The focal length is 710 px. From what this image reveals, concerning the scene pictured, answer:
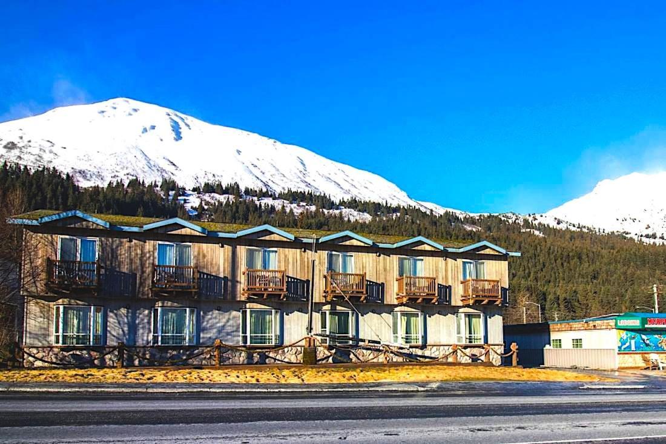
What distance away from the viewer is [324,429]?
14844 millimetres

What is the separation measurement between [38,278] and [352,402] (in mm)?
21180

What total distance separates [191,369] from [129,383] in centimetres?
670

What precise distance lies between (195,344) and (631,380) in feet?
73.9

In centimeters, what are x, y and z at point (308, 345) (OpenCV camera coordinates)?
(-134, 673, 3878)

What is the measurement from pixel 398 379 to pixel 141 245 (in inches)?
628

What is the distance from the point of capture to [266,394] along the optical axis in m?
24.1

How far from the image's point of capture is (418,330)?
142 feet

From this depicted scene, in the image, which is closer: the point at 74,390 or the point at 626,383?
the point at 74,390

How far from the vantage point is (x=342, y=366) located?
3594 centimetres

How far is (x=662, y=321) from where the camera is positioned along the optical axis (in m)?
47.8

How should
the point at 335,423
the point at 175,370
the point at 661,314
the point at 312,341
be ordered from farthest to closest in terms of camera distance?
the point at 661,314 → the point at 312,341 → the point at 175,370 → the point at 335,423

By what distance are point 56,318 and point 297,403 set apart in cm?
2049

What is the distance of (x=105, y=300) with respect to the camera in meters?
37.0

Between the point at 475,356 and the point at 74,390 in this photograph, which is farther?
the point at 475,356

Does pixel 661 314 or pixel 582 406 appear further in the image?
pixel 661 314

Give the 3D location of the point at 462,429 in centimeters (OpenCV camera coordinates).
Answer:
(275, 438, 1506)

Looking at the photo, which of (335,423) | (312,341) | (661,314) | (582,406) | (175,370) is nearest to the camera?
(335,423)

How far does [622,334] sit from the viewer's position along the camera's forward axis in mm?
47531

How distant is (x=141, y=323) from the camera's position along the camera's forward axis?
3753 centimetres

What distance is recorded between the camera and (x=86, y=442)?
12508 mm

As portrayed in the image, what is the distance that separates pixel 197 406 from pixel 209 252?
2129 centimetres

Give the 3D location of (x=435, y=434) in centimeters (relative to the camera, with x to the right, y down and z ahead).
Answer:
(206, 428, 1436)
